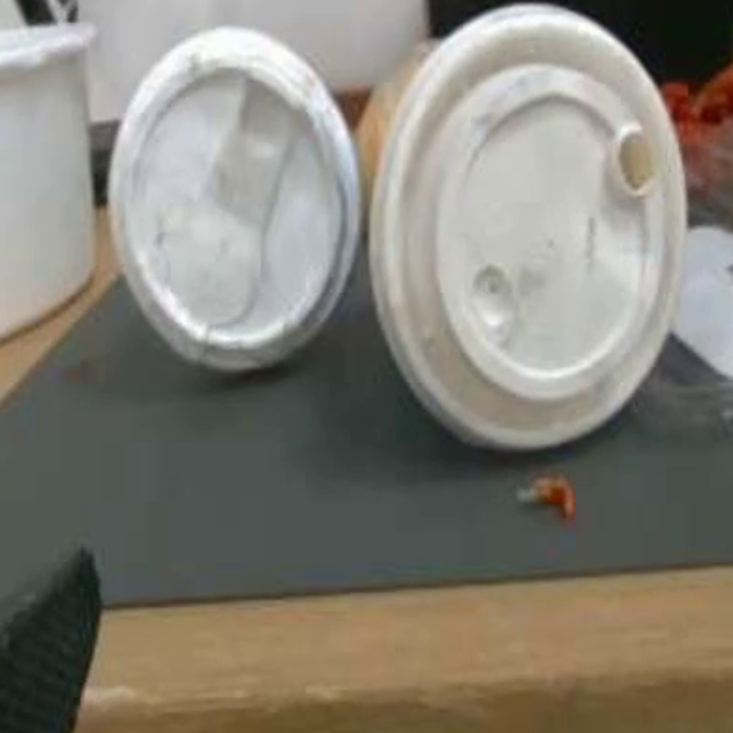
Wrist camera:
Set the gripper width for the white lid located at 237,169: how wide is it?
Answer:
Close to 8.3 centimeters.
